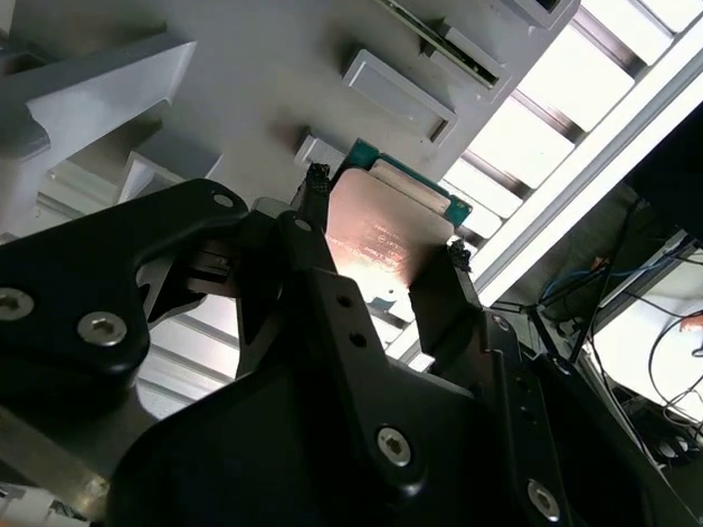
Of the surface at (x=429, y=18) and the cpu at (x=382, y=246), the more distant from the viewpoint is the surface at (x=429, y=18).
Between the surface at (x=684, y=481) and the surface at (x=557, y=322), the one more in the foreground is the surface at (x=557, y=322).
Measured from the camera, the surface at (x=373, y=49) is 8.2 inches away.
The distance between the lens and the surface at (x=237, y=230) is 4.2 inches.
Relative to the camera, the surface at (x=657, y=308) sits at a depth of 47.3 inches.
